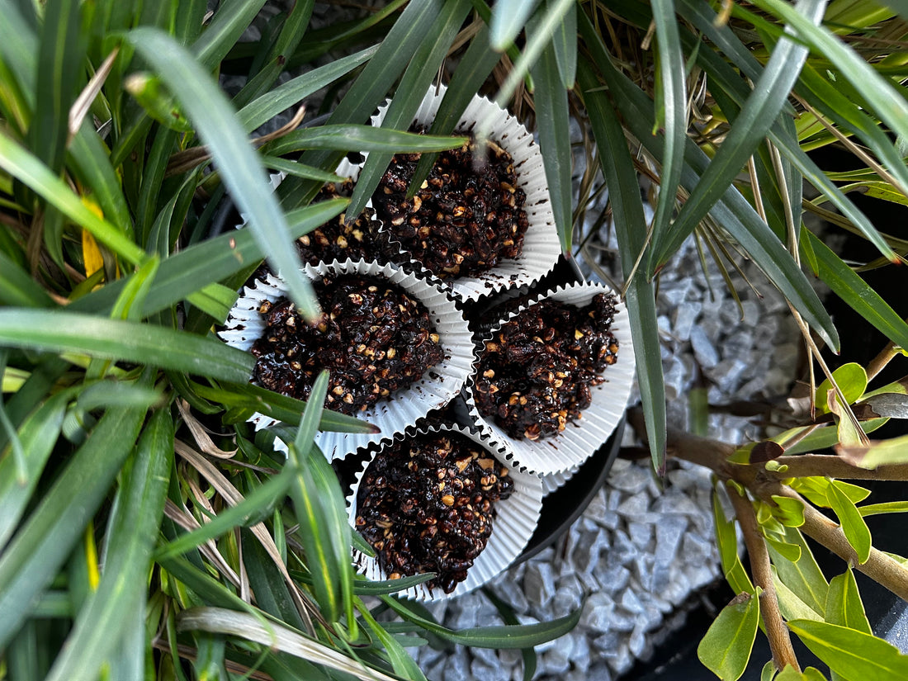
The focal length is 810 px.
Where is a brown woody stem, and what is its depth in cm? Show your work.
Location: (764, 583)
Endpoints: (734, 489), (787, 664)
Span in pixels = sqrt((787 - 734)^2 + (664 - 489)^2) = 183 px
Physical span ≈ 5.6 cm
Distance = focal length * physical span / span in pixels = 810 * 5.6 / 183 = 24.8 cm
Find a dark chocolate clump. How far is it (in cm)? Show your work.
Location: (347, 343)
Endpoints: (254, 354), (434, 333)
Span in pixels = sqrt((434 - 254)^2 + (354 - 333)^2) = 181 px
Physical span ≈ 5.1 cm
Distance = focal length * physical span / span in pixels = 810 * 5.1 / 181 = 22.8 cm
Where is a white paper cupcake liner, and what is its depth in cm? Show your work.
Location: (399, 399)
Endpoints: (229, 318), (466, 375)
Span in pixels = sqrt((466 - 229)^2 + (375 - 318)^2) = 244 px
Physical span ≈ 7.2 cm
Distance = focal length * physical span / span in pixels = 810 * 7.2 / 244 = 23.9 cm
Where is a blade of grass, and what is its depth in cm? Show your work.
Location: (628, 256)
Endpoints: (584, 60), (661, 466)
Span in pixels = sqrt((661 - 584)^2 + (466 - 60)^2) = 413 px
Physical span ≈ 10.9 cm
Distance = focal length * physical span / span in pixels = 810 * 10.9 / 413 = 21.4 cm
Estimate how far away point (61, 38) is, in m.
0.149
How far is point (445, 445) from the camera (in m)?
0.253
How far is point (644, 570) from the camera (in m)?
0.337
